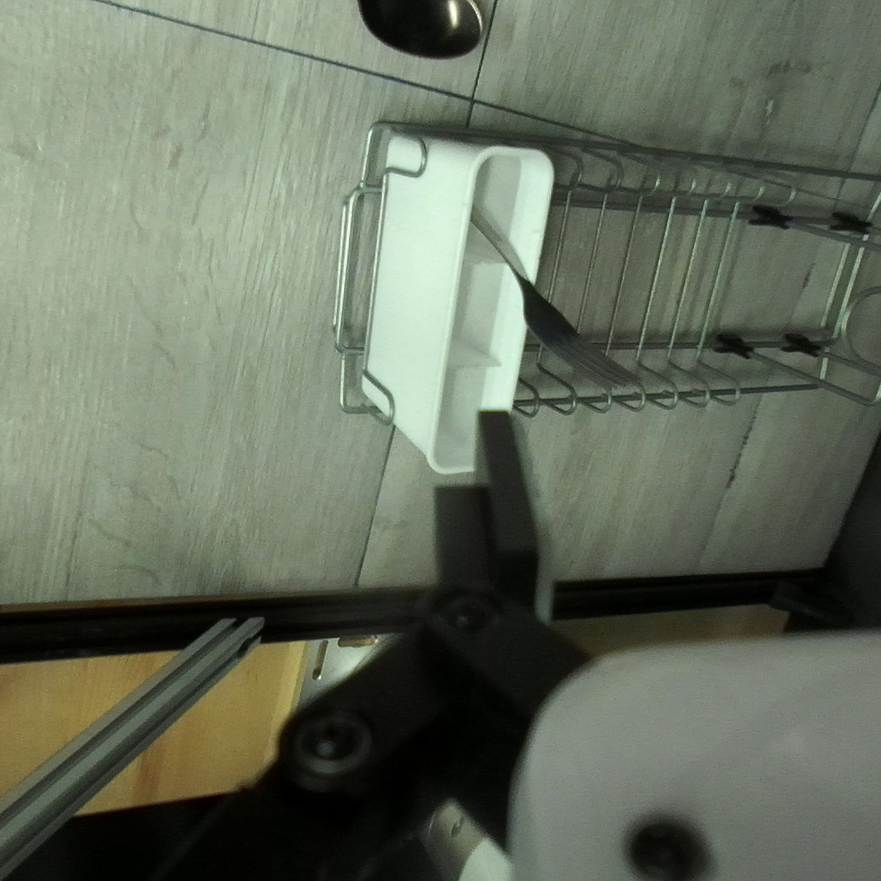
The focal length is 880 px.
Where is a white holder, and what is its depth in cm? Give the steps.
Pixel: (436, 306)
Edges: (431, 467), (472, 145)
Apparent size = sqrt((472 - 431)^2 + (467 - 145)^2) = 325 px
Physical size ≈ 14.9 cm
Distance = focal length * physical size / apparent size = 880 * 14.9 / 325 = 40.3 cm
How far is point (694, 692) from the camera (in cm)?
7.9
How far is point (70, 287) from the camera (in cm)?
42.5
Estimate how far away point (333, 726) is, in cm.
9.9
